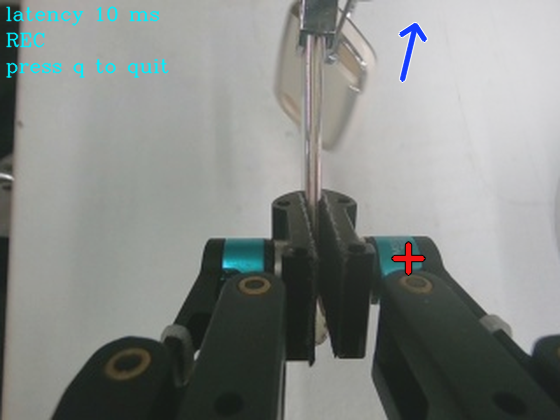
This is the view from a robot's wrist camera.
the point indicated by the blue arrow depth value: 247 mm.
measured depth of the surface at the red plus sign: 72 mm.
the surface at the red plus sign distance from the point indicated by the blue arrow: 226 mm.
